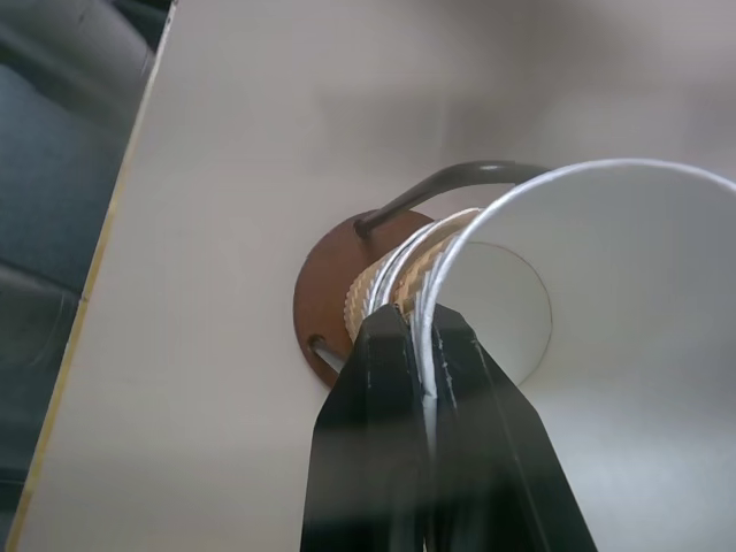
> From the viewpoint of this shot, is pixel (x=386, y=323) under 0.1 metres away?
yes
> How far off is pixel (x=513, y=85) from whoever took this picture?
28.1 centimetres
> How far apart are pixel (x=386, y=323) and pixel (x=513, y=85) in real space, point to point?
25.6 centimetres
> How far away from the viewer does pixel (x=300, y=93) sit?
24.8 centimetres
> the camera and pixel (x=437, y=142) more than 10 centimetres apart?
yes
